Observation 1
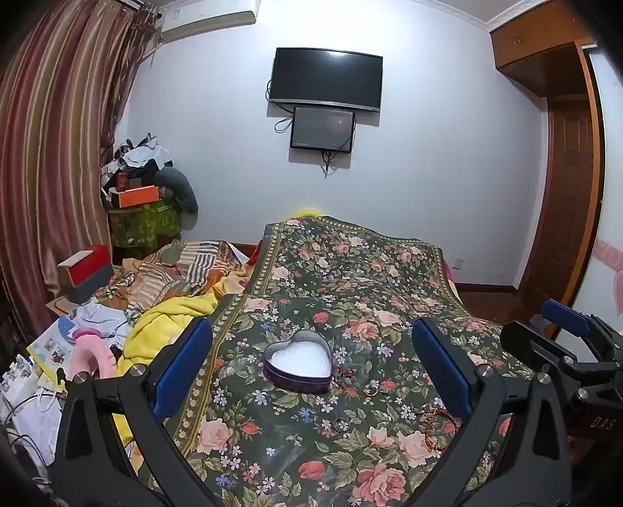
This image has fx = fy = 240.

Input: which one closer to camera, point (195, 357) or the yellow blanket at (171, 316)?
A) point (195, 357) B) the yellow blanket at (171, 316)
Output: A)
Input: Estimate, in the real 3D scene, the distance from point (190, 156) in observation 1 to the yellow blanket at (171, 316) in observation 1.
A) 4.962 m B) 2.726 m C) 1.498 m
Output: C)
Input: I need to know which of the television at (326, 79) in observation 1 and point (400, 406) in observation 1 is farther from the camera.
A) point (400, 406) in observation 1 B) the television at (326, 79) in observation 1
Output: B)
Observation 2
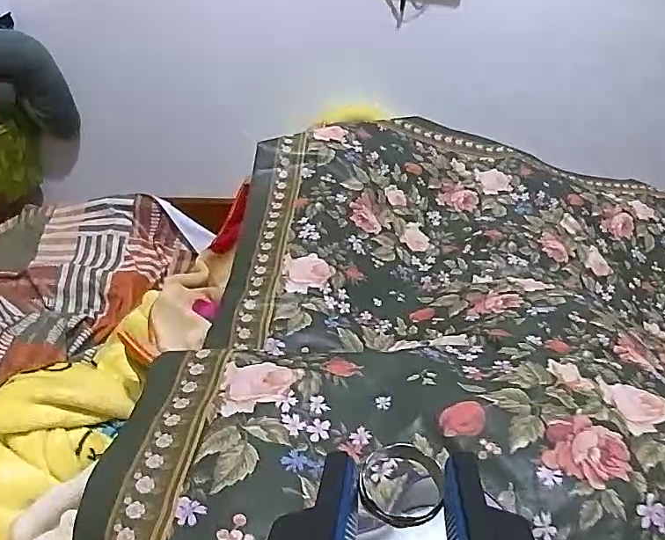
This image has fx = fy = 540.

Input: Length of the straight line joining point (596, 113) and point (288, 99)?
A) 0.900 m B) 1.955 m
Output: A)
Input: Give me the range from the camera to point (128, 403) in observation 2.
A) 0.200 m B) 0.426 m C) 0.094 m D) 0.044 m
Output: B)
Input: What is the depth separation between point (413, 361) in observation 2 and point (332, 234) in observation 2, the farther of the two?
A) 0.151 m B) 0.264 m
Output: B)
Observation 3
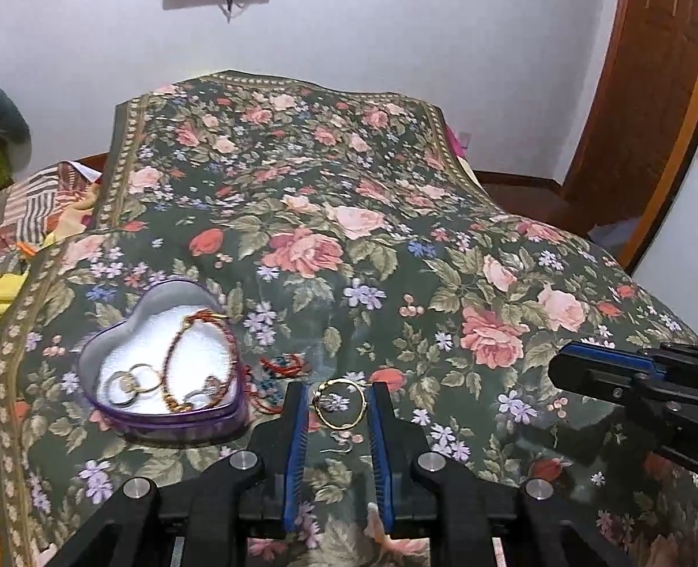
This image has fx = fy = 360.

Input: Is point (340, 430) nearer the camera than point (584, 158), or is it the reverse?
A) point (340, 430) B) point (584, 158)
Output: A)
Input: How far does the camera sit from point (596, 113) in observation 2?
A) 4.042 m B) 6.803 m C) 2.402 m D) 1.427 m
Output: D)
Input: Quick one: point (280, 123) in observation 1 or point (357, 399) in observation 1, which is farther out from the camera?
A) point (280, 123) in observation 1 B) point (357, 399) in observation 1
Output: A)
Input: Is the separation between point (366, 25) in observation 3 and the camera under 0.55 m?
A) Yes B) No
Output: B)
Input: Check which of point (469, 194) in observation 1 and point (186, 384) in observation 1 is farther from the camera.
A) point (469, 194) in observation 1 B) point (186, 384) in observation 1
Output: A)
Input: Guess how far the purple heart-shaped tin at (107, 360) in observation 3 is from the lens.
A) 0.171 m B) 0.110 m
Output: A)
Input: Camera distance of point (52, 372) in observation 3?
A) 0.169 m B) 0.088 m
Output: A)
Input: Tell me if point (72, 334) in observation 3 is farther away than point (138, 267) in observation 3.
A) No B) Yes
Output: A)
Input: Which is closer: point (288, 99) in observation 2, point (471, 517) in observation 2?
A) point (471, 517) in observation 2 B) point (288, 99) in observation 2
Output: A)
